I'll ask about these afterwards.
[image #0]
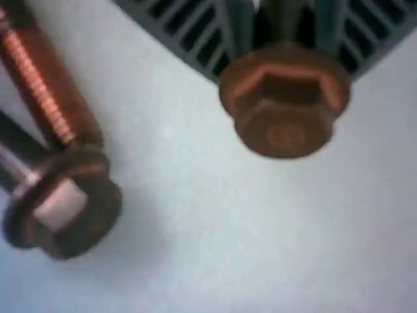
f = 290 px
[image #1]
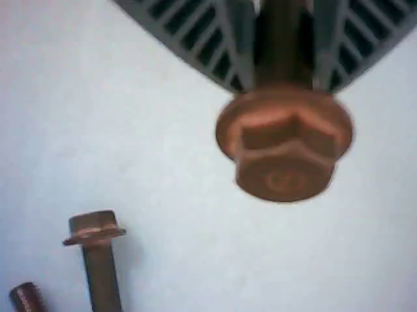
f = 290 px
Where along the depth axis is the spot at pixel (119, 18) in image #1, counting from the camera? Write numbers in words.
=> Twenty-four centimetres
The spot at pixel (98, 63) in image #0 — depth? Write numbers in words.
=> Fourteen centimetres
